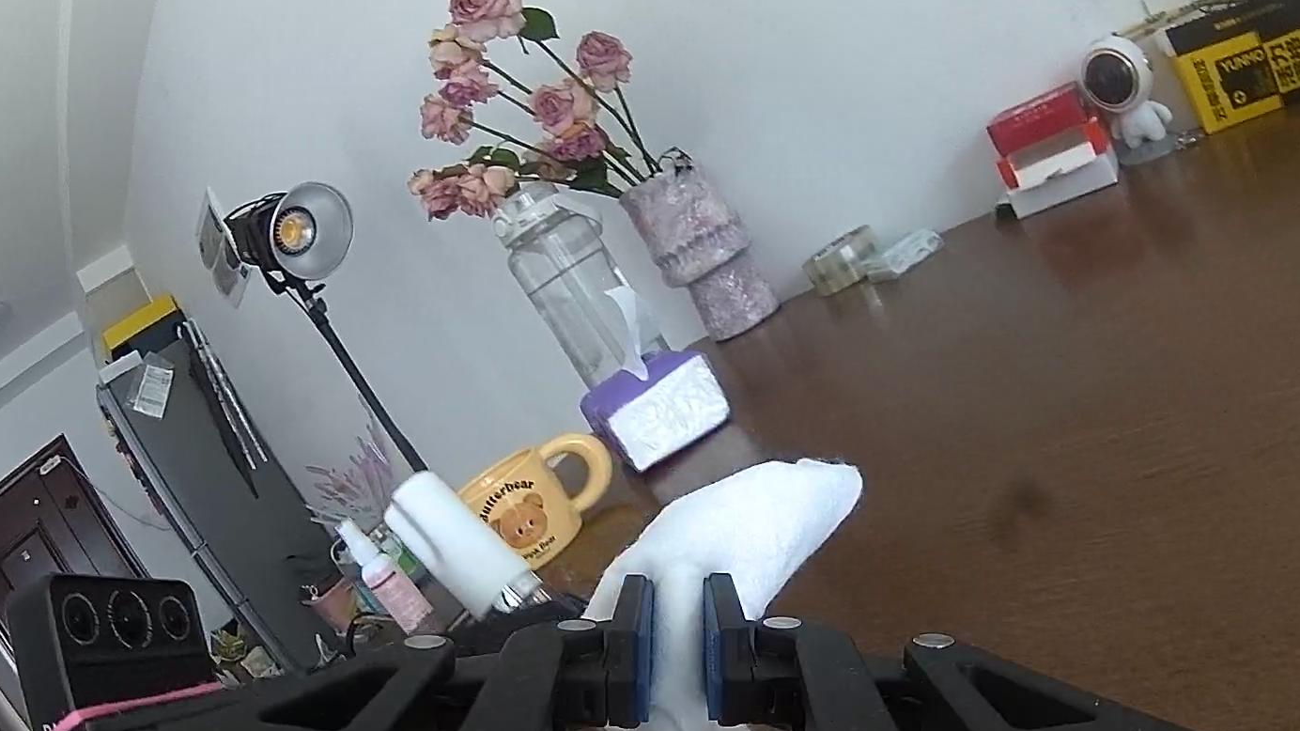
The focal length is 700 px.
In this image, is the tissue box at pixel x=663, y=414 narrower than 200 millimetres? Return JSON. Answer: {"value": true}
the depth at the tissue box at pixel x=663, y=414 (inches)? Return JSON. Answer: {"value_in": 23}
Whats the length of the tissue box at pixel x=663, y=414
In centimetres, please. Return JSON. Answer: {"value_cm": 10}
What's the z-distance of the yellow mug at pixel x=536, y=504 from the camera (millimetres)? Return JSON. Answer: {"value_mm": 537}
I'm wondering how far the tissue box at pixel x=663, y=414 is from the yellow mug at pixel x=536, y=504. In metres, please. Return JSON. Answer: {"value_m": 0.13}
